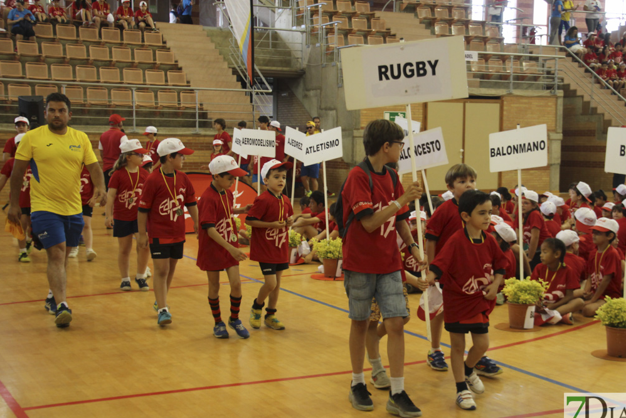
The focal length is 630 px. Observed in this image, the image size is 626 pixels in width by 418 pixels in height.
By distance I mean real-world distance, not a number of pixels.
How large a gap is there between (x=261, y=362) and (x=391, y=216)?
6.89ft

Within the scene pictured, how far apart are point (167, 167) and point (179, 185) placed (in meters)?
0.23

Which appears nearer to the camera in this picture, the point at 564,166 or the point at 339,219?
the point at 339,219

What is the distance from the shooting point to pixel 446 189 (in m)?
18.7

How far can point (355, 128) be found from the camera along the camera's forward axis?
17865 mm

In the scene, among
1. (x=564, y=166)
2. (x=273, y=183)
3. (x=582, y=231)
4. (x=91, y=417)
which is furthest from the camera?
(x=564, y=166)

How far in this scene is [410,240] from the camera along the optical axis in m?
4.55

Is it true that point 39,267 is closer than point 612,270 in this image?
No

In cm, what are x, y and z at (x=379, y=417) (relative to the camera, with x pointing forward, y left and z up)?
(432, -45, -143)

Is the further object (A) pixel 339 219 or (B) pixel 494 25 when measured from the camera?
(B) pixel 494 25

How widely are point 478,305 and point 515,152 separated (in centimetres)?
355

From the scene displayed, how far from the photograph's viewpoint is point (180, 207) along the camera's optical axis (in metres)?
6.62

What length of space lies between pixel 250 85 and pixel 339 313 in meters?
10.9

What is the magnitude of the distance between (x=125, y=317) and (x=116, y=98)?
12102mm

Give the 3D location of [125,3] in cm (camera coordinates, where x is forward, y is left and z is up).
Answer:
(2074, 613, 672)

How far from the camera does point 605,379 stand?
5135mm

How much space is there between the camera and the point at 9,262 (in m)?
9.95

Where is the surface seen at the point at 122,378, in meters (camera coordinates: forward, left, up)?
(5.10, 1.53, -1.36)

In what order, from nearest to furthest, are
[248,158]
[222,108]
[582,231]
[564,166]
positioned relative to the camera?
1. [582,231]
2. [248,158]
3. [222,108]
4. [564,166]

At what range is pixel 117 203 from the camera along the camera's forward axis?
325 inches

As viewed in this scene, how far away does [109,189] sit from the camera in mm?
8207

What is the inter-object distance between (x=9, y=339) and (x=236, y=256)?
2.37m

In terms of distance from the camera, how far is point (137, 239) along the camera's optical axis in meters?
7.13
